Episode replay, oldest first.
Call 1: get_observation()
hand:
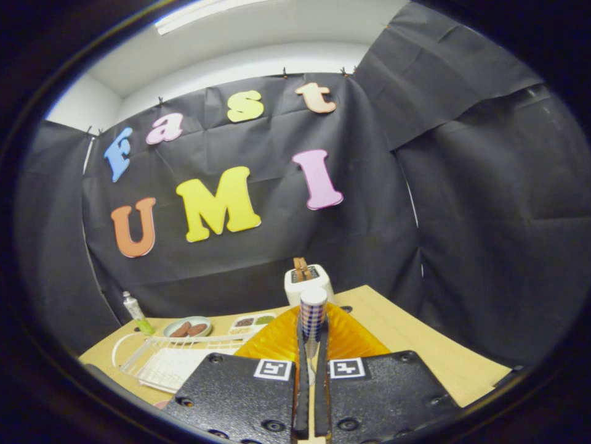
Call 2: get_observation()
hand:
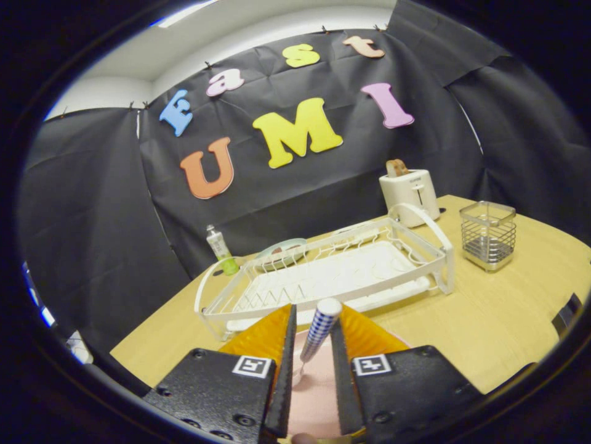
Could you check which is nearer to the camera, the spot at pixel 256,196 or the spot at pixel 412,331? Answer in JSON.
{"answer": "spot at pixel 412,331"}

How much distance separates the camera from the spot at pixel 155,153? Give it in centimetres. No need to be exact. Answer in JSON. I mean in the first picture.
{"answer_cm": 76}

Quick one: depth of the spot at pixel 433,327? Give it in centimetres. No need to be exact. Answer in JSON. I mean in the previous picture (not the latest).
{"answer_cm": 70}

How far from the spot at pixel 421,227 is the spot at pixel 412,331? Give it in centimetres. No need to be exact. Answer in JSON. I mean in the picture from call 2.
{"answer_cm": 38}

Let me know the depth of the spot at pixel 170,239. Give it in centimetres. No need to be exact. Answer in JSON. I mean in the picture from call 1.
{"answer_cm": 75}

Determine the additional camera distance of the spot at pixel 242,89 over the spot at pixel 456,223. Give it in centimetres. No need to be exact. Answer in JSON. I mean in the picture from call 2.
{"answer_cm": 36}

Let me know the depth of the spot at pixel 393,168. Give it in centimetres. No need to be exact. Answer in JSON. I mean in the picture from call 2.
{"answer_cm": 53}

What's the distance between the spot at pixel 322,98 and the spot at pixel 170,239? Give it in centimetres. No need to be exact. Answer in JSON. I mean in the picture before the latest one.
{"answer_cm": 109}

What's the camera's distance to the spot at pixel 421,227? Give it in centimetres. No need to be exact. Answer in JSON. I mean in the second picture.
{"answer_cm": 47}

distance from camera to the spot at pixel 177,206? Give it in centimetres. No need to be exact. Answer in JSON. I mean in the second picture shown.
{"answer_cm": 91}

